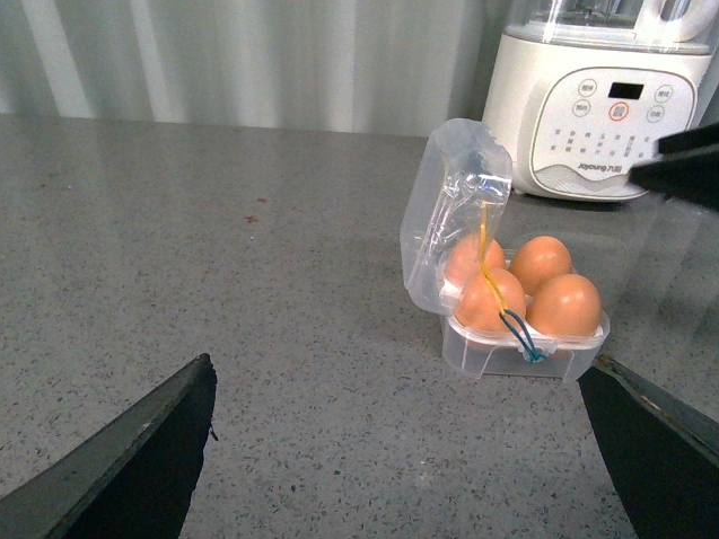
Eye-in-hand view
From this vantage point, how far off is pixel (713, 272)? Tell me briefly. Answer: About 41.6 cm.
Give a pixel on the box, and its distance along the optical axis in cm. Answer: (494, 348), 25.7 cm
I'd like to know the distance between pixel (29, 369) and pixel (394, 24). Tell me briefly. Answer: They're about 62.4 cm apart.
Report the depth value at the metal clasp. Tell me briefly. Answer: I can't find the metal clasp in this picture.
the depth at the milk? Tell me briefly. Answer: I can't find the milk in this picture.
